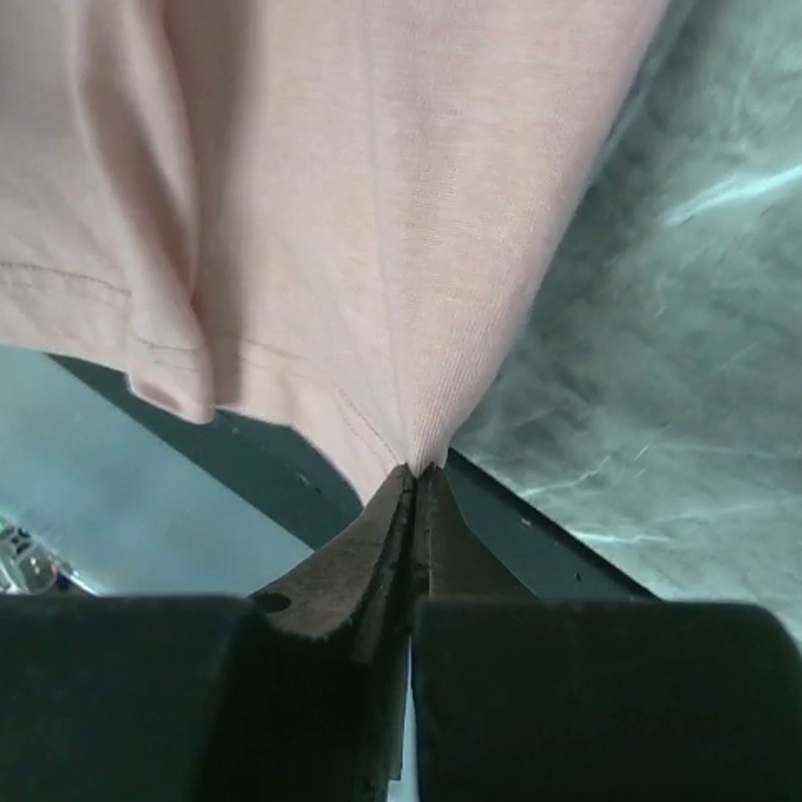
Q: gripper axis vs the dusty-pink tee seen at (x=380, y=184): inside 30 millimeters? Return a boolean.
A: false
Q: Quick check: fingertips to the dusty-pink tee seen at (x=380, y=184), along the approach axis, how far, in mm?
A: That'd be 44 millimeters.
